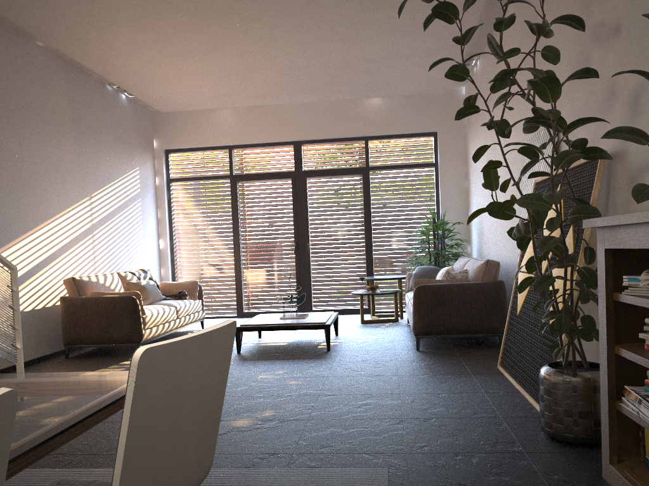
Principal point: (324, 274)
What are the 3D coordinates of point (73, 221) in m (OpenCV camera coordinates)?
(-3.08, -0.64, 6.89)

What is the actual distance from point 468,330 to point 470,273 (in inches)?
26.3

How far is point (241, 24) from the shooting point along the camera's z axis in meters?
5.71

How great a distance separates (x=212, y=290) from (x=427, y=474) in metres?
7.41

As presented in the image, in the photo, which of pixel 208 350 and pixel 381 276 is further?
pixel 381 276

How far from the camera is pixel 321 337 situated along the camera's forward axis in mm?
6978

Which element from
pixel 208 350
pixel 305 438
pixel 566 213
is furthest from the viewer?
pixel 566 213

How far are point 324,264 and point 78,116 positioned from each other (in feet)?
14.1

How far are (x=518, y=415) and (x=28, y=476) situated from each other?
110 inches

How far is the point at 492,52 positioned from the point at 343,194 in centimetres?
632

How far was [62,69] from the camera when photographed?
6774 millimetres

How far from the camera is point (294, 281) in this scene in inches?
373

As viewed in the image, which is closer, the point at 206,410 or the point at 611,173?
the point at 206,410

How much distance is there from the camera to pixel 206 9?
5.34 metres

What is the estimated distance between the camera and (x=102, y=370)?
5507 millimetres

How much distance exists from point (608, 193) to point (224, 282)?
23.3 ft

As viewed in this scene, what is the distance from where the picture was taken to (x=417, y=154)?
9158mm

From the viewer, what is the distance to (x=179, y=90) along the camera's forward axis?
7.90 metres

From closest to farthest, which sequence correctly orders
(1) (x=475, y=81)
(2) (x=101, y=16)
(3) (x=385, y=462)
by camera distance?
(3) (x=385, y=462) → (2) (x=101, y=16) → (1) (x=475, y=81)

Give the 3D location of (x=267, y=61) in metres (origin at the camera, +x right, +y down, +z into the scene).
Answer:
(-0.70, -2.60, 6.84)

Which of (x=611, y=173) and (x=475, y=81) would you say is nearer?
(x=611, y=173)

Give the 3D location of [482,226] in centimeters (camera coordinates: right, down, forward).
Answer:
(218, -66, 775)

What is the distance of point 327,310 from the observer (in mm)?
9355
